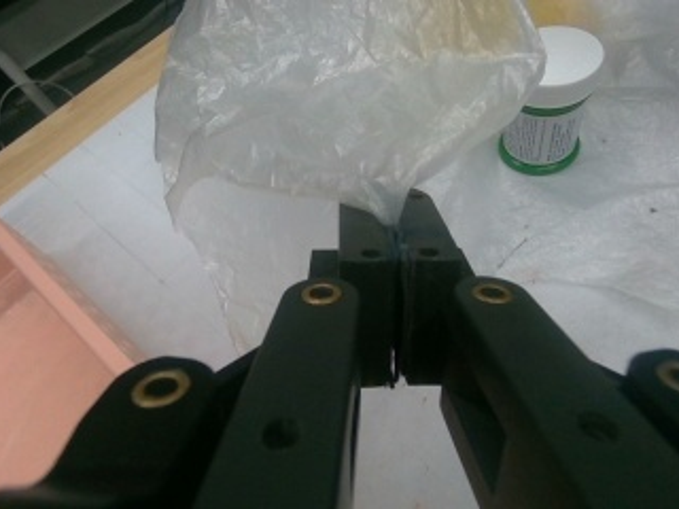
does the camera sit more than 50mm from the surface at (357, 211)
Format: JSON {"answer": true}
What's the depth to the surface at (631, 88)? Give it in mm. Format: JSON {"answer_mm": 238}
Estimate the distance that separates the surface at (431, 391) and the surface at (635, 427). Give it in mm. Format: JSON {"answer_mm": 133}
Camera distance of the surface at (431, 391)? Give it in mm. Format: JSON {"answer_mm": 179}
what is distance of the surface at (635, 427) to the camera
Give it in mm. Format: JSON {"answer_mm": 50}
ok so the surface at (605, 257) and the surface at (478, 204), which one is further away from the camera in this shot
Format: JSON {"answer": "surface at (478, 204)"}
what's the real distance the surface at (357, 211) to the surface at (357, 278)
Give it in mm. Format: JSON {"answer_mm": 30}
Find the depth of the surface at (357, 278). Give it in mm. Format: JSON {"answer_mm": 90}
